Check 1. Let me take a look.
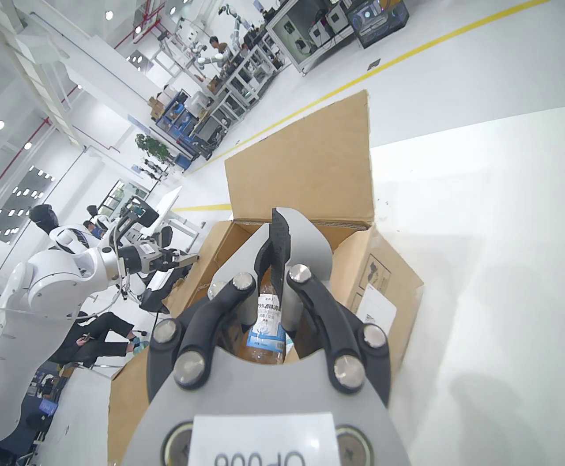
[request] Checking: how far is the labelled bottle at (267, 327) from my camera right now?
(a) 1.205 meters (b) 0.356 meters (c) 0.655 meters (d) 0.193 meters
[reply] b
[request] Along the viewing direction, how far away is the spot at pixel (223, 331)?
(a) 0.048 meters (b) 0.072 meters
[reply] b
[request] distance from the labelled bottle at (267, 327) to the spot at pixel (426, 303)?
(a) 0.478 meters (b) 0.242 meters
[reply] b
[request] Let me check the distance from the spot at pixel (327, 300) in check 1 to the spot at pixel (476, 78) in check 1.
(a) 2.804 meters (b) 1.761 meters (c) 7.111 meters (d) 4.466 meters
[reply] b
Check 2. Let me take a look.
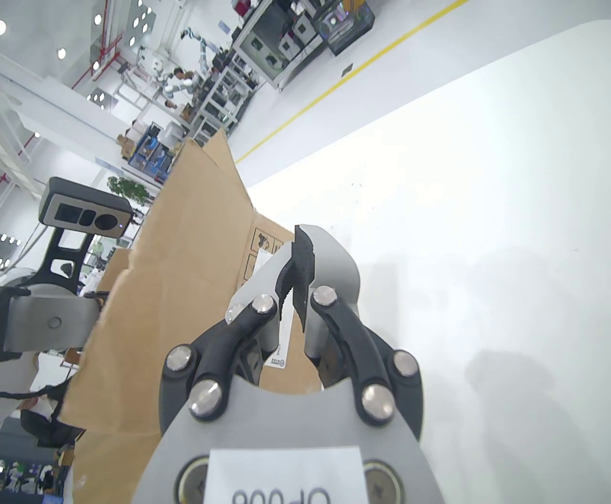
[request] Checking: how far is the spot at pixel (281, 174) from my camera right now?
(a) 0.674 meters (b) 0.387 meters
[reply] a
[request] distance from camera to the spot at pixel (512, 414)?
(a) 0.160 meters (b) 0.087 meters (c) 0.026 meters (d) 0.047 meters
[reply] a
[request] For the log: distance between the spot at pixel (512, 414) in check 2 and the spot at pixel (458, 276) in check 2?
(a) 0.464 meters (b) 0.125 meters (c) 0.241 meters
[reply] b
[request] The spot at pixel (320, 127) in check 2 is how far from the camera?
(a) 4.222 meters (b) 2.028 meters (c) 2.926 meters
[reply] b
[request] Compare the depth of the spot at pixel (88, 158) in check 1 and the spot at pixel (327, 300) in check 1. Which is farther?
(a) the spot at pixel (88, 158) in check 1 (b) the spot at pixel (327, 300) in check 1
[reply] a
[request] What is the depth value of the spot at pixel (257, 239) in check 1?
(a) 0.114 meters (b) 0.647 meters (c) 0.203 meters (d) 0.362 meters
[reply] a
